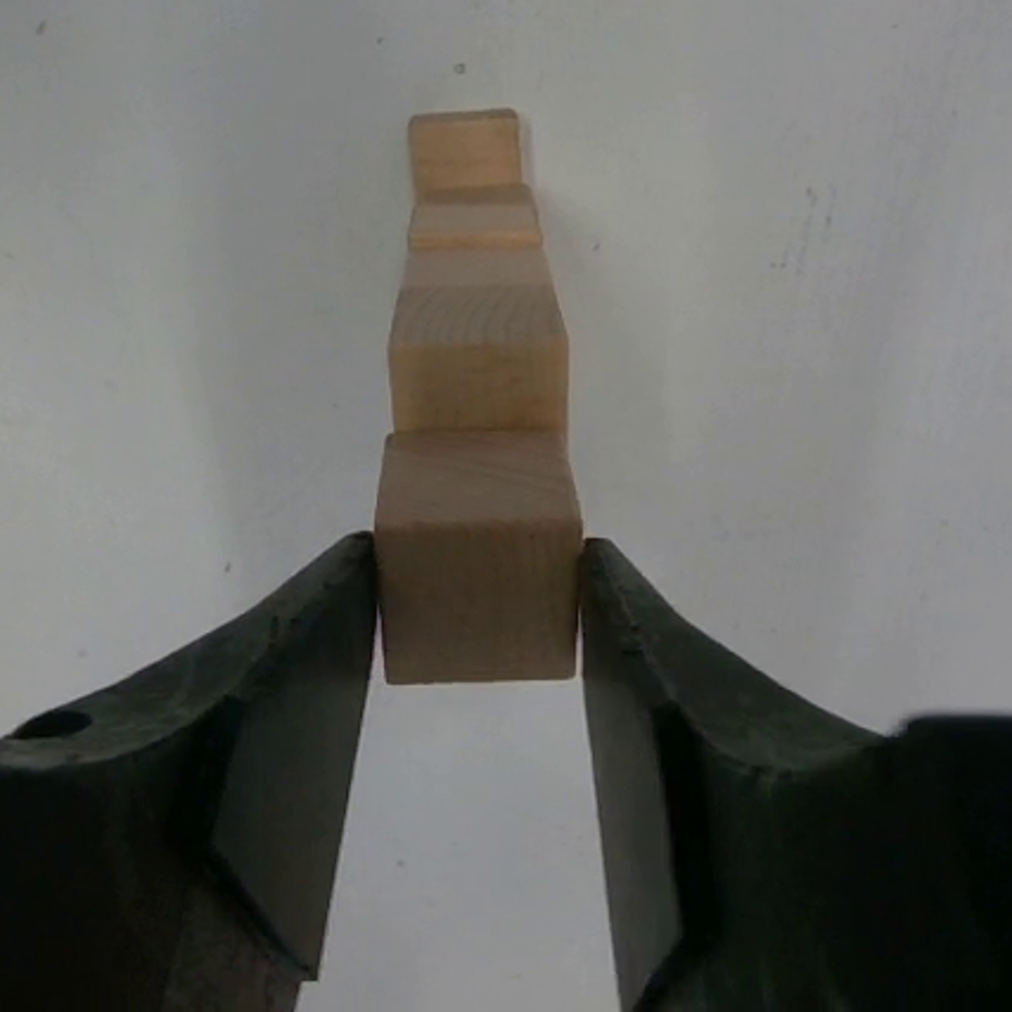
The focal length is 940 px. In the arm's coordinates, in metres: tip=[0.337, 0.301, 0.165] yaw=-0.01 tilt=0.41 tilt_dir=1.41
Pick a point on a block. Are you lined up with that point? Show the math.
Block: pixel (479, 522)
Going straight down, the gripper lands at: (476, 554)
Gap right in the image ≈ 0.001 m
Gap up in the image ≈ 0.012 m
Image right, in the arm's axes = (cos(yaw), sin(yaw)) = (cos(-0.01), sin(-0.01)) = (1.000, -0.010)
Image up, in the arm's axes = (-sin(yaw), cos(yaw)) = (0.010, 1.000)
Move = gap right · image right + gap up · image up = 0.001 · (1.000, -0.010) + 0.012 · (0.010, 1.000) = (0.001, 0.012) m
Target = tip + move = (0.337, 0.301) + (0.001, 0.012) = (0.338, 0.313) m
Length of the move = √(0.001² + 0.012²) = 0.012 m
Lined up (within 0.02 m)? 0.012 < 0.02, so yes
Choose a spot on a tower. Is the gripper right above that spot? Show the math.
Tower: pixel (479, 337)
Going straight down, the gripper lands at: (476, 554)
Gap right in the image ≈ 0.002 m
Gap up in the image ≈ 0.029 m
Image right, in the arm's axes = (cos(yaw), sin(yaw)) = (cos(-0.01), sin(-0.01)) = (1.000, -0.010)
Image up, in the arm's axes = (-sin(yaw), cos(yaw)) = (0.010, 1.000)
Move = gap right · image right + gap up · image up = 0.002 · (1.000, -0.010) + 0.029 · (0.010, 1.000) = (0.002, 0.029) m
Target = tip + move = (0.337, 0.301) + (0.002, 0.029) = (0.339, 0.330) m
Length of the move = √(0.002² + 0.029²) = 0.029 m
Lined up (within 0.02 m)? 0.029 ≥ 0.02, so no
